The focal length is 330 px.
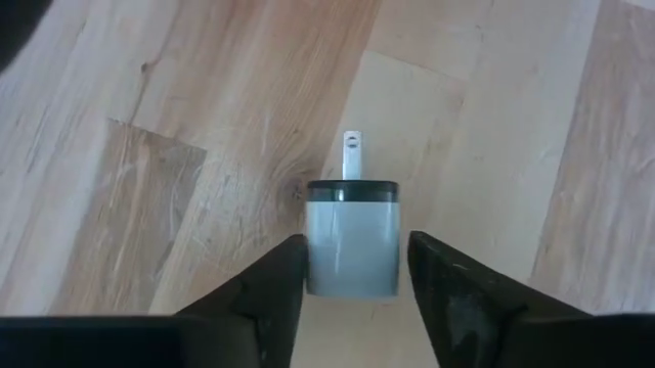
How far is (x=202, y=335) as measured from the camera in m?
0.038

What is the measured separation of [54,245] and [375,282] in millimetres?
118

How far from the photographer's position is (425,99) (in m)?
0.131

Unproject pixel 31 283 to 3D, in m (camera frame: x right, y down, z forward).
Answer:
(-0.109, 0.035, 0.120)

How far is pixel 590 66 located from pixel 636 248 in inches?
2.91

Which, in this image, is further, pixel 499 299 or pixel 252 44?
pixel 252 44

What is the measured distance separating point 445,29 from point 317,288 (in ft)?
0.372

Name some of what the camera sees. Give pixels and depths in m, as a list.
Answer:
- small grey charger plug [351,238]: 0.095 m

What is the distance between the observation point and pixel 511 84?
0.433 ft

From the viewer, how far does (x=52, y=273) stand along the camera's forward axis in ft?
0.395

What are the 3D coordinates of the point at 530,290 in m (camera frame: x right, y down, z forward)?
(0.040, 0.021, 0.066)

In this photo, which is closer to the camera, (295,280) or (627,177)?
(295,280)

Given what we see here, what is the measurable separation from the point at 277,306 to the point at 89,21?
0.457 ft

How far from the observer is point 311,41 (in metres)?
0.132

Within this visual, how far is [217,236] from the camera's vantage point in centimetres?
12.3

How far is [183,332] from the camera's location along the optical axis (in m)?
0.035

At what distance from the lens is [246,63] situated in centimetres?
13.1
